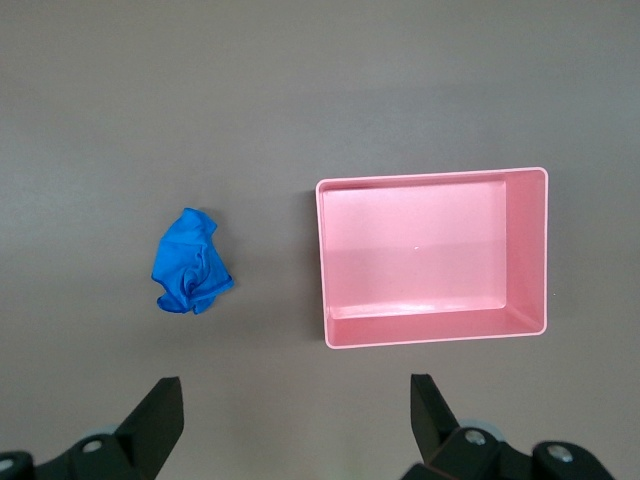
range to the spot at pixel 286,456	0.681 meters
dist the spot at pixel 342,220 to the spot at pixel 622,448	0.644 meters
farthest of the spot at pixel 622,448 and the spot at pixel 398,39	The spot at pixel 622,448
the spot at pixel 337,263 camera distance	0.637 meters
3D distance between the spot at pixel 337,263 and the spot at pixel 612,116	0.495 meters
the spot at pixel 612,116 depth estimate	0.608 meters
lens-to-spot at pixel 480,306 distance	0.647 meters
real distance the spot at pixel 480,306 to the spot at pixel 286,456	0.428 meters
